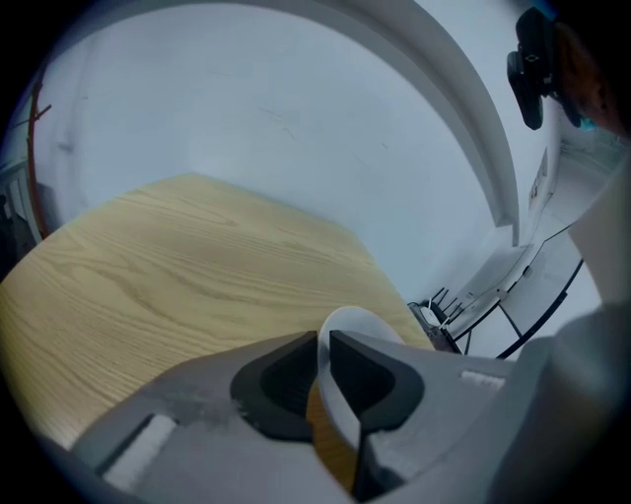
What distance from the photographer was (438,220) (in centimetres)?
61.7

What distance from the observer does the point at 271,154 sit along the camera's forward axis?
0.37 metres

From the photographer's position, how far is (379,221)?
1.848ft

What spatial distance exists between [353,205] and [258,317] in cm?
48.0

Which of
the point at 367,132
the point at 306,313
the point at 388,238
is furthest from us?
the point at 388,238

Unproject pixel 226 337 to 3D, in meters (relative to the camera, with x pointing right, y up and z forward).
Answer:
(-0.074, -0.067, 0.101)

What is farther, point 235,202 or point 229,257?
point 235,202

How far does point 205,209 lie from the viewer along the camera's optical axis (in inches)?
8.87

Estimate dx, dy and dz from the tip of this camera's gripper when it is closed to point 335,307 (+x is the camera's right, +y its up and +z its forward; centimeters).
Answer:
(1.6, -1.6, 7.7)

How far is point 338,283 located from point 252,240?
0.15m

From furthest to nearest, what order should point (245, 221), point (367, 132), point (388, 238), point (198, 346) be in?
point (388, 238)
point (367, 132)
point (245, 221)
point (198, 346)

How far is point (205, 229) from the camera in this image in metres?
0.19

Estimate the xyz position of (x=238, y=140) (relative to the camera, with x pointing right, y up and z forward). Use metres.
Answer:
(-0.220, 0.319, 0.324)

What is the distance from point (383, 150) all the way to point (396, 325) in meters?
0.51

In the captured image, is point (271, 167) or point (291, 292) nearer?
point (291, 292)

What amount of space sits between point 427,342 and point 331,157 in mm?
512

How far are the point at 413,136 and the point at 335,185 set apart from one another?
34.2 cm

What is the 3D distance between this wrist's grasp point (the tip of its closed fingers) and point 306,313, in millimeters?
55

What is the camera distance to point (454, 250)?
0.78 metres

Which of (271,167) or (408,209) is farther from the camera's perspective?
(408,209)

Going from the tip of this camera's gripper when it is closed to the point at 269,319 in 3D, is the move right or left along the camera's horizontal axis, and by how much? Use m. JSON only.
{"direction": "left", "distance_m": 0.054}

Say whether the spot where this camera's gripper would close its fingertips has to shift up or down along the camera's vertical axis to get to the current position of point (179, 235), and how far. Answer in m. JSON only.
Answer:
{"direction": "up", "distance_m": 0.078}

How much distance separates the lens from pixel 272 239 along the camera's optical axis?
0.25 meters

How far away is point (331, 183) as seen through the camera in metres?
0.45

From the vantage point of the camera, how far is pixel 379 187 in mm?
482

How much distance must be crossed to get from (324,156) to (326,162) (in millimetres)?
22

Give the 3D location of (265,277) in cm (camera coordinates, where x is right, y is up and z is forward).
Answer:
(-6.3, -2.8, 17.5)
